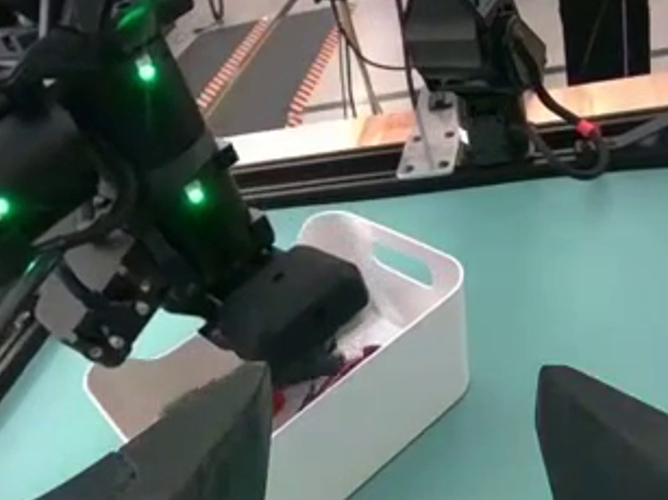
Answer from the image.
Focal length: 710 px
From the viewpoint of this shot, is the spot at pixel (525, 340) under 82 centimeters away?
yes
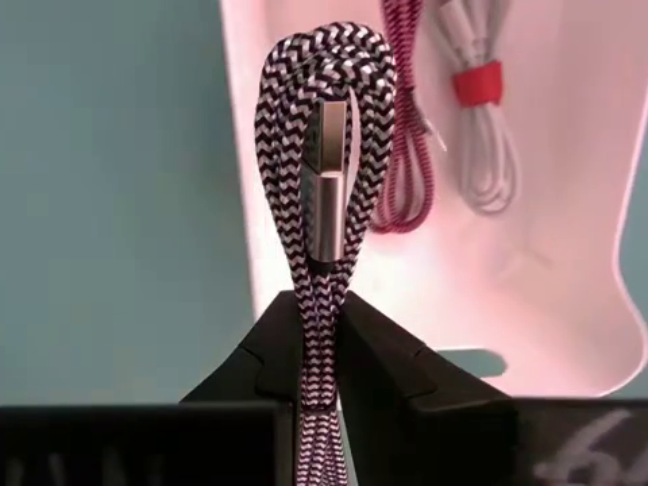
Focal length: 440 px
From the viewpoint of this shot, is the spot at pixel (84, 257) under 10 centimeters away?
no
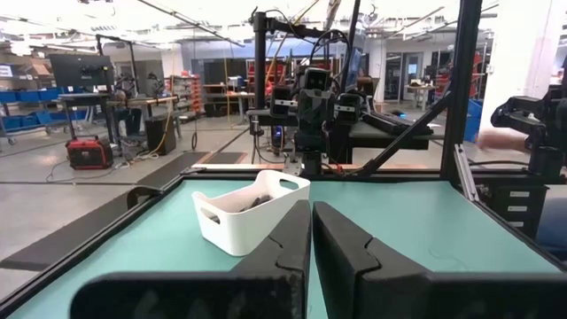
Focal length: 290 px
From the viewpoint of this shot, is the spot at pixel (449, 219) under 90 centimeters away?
yes
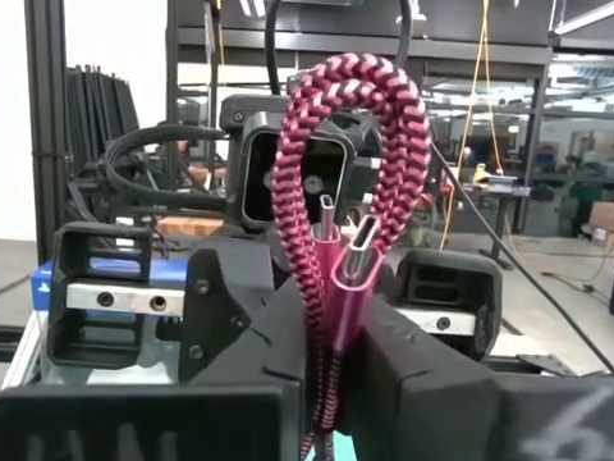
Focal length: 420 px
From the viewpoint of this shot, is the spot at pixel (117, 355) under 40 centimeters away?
yes
